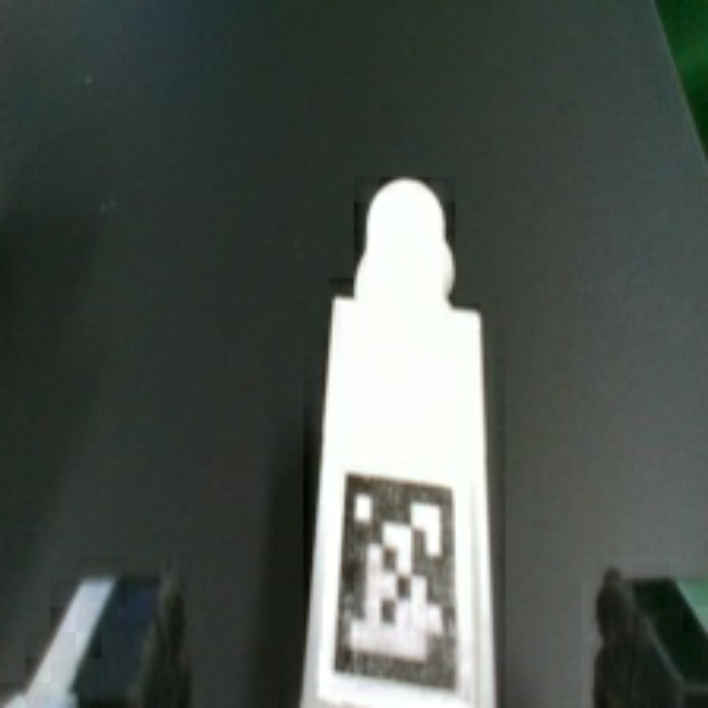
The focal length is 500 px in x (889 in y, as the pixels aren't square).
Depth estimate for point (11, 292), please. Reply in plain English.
14.2 cm from the camera.
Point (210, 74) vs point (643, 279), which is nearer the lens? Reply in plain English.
Point (643, 279), by the look of it.
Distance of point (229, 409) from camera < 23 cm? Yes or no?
yes
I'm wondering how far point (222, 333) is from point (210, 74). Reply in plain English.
The distance is about 6.3 cm.
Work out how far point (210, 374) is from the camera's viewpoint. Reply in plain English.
I'd estimate 13.2 cm.
